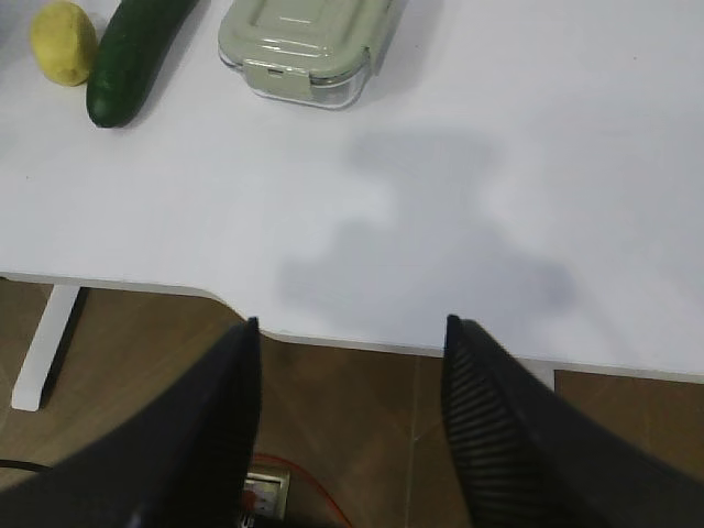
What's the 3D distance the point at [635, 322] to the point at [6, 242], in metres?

0.399 metres

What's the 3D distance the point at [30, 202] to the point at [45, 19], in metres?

0.141 metres

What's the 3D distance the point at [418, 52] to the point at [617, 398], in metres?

0.844 metres

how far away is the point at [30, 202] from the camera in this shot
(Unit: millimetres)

381 millimetres

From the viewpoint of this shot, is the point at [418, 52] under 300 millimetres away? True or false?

False

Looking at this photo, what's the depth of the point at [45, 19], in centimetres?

40.5 centimetres

